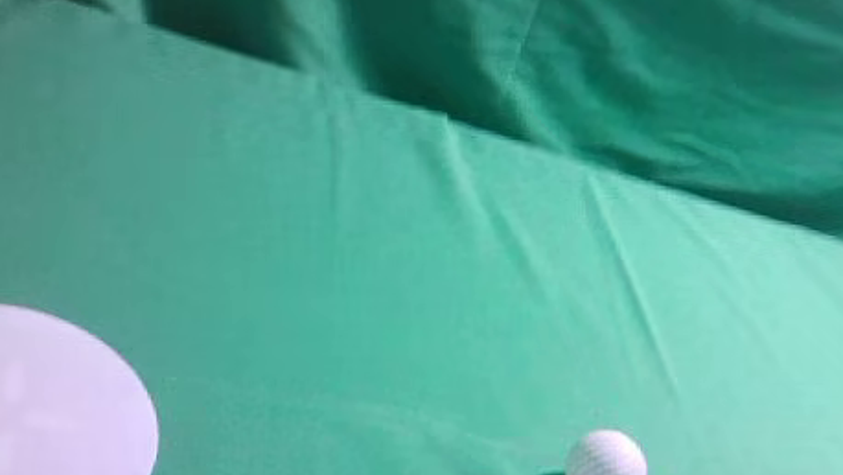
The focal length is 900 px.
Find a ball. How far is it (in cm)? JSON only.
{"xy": [608, 466], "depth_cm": 43.5}
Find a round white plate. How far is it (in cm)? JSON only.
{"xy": [0, 426], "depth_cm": 35.5}
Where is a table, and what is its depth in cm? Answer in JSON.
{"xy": [313, 273], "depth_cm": 51.6}
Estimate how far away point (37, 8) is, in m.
0.618
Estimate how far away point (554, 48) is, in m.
0.746
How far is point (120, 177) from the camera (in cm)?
51.5
